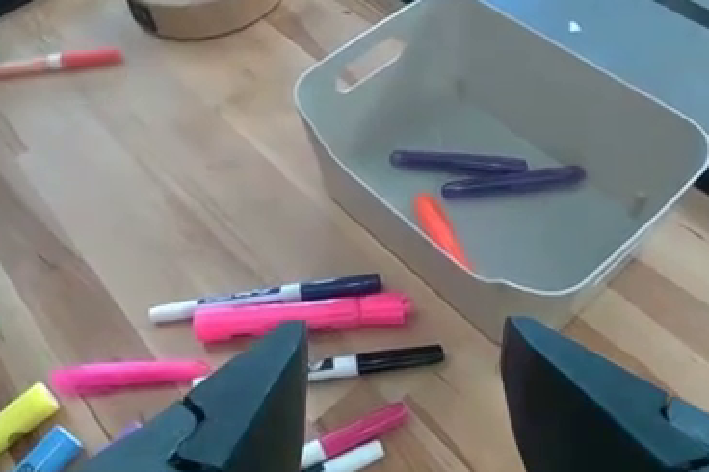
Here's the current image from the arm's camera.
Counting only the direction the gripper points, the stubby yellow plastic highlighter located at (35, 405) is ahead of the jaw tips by 18.1 centimetres.
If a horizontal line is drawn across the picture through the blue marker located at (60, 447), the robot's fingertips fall above it.
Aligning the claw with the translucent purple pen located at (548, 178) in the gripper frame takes 11.1 centimetres to the right and 4.7 centimetres down.
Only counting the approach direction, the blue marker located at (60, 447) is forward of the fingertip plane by 16.3 centimetres.
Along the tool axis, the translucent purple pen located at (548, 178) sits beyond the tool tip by 28.4 centimetres.
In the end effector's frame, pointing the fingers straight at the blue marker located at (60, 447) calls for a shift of 16.1 centimetres to the left and 15.6 centimetres down.
